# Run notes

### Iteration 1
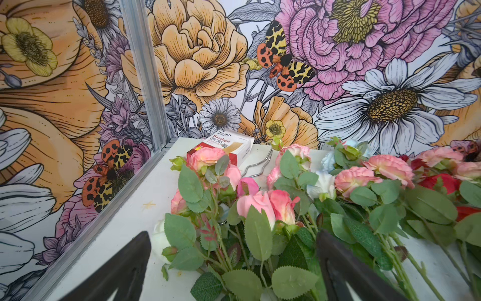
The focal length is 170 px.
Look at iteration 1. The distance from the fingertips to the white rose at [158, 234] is 0.184 metres.

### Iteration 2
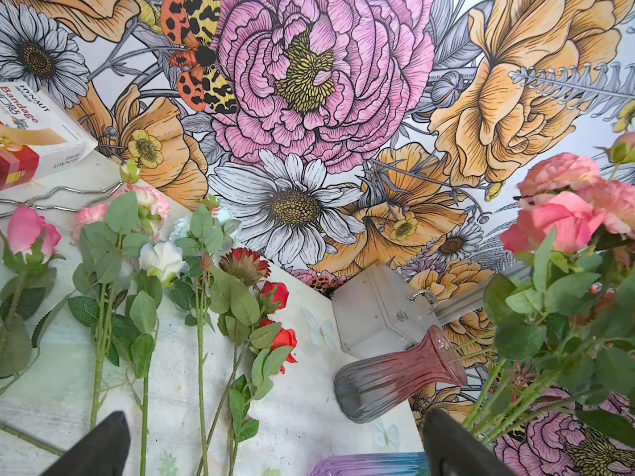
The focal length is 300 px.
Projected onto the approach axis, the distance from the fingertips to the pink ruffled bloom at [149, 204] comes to 0.335 metres.
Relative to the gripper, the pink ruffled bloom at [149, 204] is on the left.
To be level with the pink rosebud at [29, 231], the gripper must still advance 0.221 metres.
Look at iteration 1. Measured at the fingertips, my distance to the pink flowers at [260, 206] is 0.139 metres.

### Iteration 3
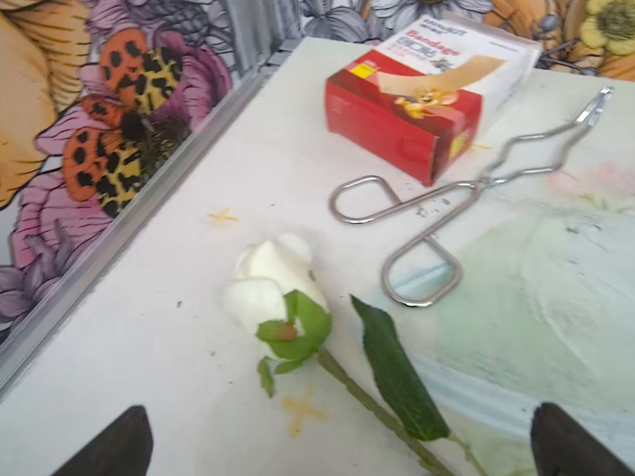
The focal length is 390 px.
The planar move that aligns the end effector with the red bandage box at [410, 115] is 0.043 metres to the right and 0.023 metres up.
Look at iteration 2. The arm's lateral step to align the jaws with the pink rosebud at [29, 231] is 0.254 metres to the left.
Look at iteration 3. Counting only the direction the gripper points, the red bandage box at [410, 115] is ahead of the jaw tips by 0.197 metres.
